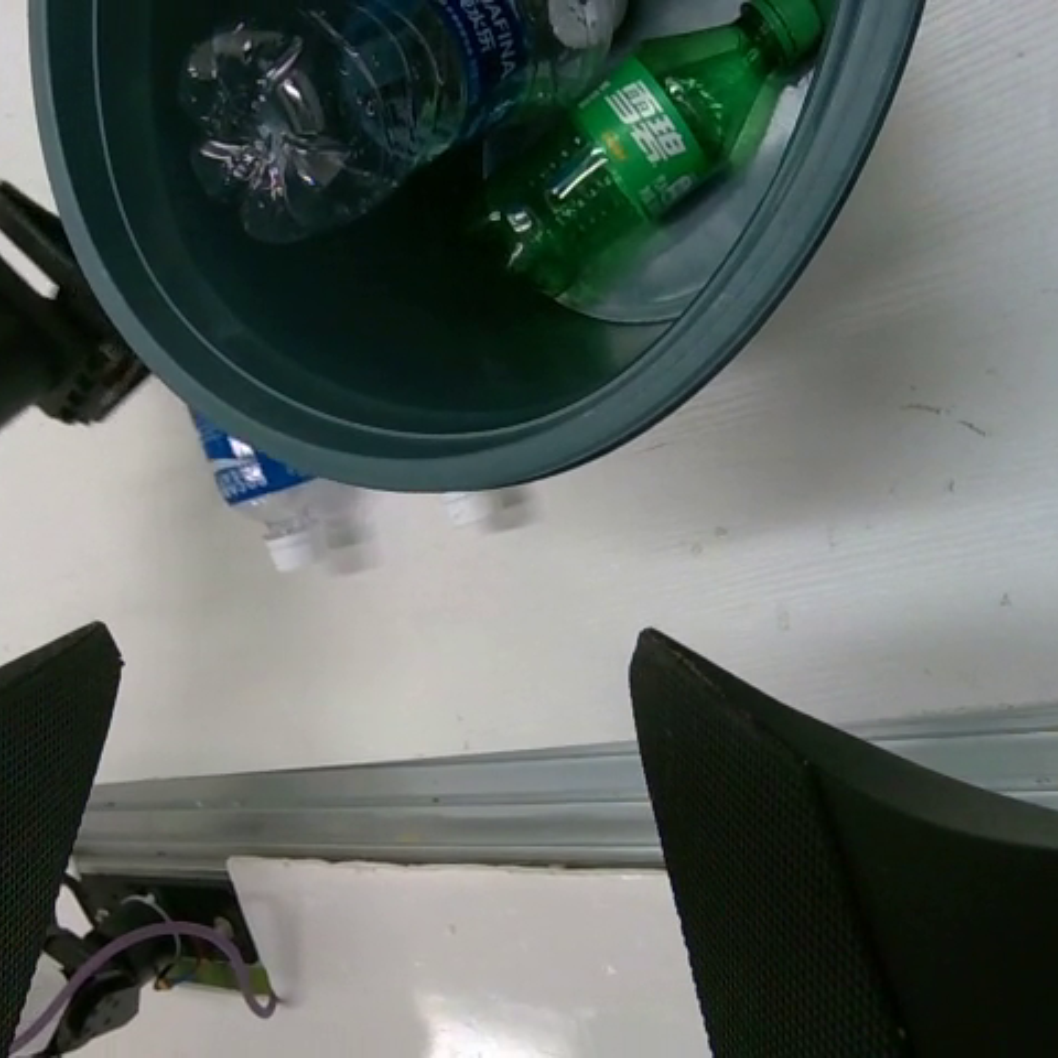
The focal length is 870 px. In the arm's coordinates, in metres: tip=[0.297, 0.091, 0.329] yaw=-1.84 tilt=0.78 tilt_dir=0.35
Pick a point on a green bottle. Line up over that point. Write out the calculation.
Green bottle: at (664, 122)
Where the gripper would land: (728, 422)
Gap right in the picture: about -0.028 m
Gap up in the picture: about 0.126 m
Picture right, in the arm's axes = (cos(yaw), sin(yaw)) = (cos(-1.84), sin(-1.84)) = (-0.266, -0.964)
Picture up, in the arm's axes = (-sin(yaw), cos(yaw)) = (0.964, -0.266)
Move = gap right * picture right + gap up * picture up = -0.028 * (-0.266, -0.964) + 0.126 * (0.964, -0.266) = (0.129, -0.007) m
New position = tip + move = (0.297, 0.091) + (0.129, -0.007) = (0.426, 0.084) m
Distance to move = sqrt(0.129^2 + (-0.007)^2) = 0.129 m
Lined up before moving (within 0.02 m)? 0.129 >= 0.02, so no
